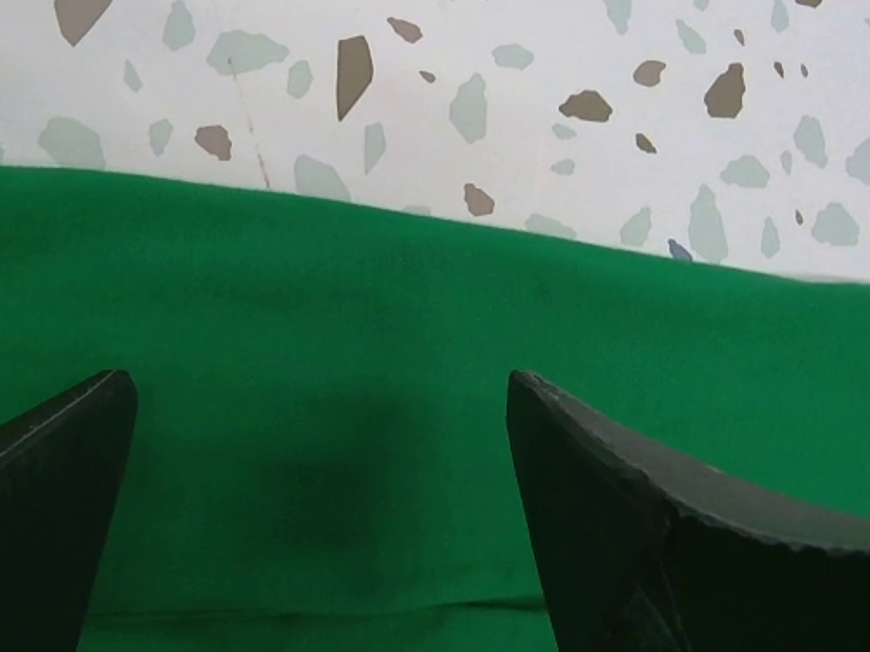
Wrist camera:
<question>The gripper tips — how far from the green cloth at x=319, y=512?
A) 14.1 centimeters
B) 4.2 centimeters
C) 9.4 centimeters
D) 6.3 centimeters</question>
<answer>B</answer>
